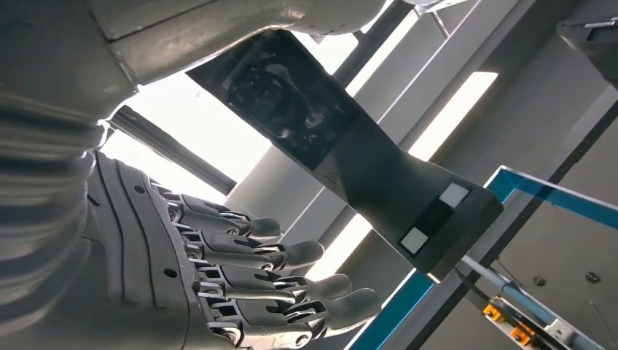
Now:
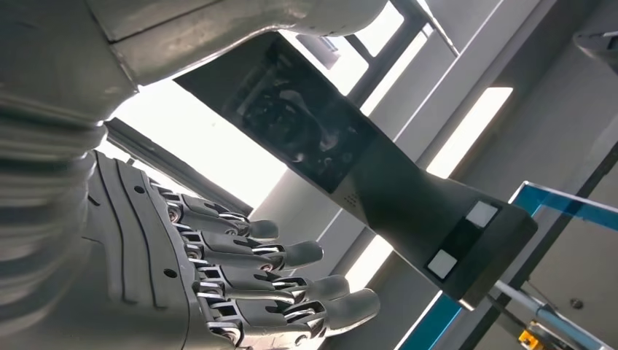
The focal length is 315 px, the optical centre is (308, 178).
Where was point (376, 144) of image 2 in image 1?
[359, 124]
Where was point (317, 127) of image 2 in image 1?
[302, 105]
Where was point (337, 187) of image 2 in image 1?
[319, 165]
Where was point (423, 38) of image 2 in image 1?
[414, 16]
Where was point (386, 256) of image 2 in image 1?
[365, 234]
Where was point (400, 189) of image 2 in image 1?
[380, 168]
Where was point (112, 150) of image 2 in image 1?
hidden
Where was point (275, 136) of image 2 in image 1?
[260, 112]
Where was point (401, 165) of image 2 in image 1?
[383, 146]
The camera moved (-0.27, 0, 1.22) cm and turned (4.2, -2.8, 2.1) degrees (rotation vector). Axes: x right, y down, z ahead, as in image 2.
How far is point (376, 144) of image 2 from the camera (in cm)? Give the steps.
Same point in image 1: (359, 124)
Lens distortion: small
With the camera's turn undone = (359, 124) rotated by (-4.2, 2.8, -2.1) degrees = (373, 145)
Parallax in x = 373 - 376 = -3 px, too small to triangulate
Estimated depth ≈ 52.0 cm
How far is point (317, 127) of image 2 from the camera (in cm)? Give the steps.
Same point in image 1: (302, 105)
Lens distortion: small
With the camera's turn undone = (302, 105) rotated by (-4.2, 2.8, -2.1) degrees = (315, 129)
Parallax in x = 315 - 317 = -2 px, too small to triangulate
Estimated depth ≈ 48.6 cm
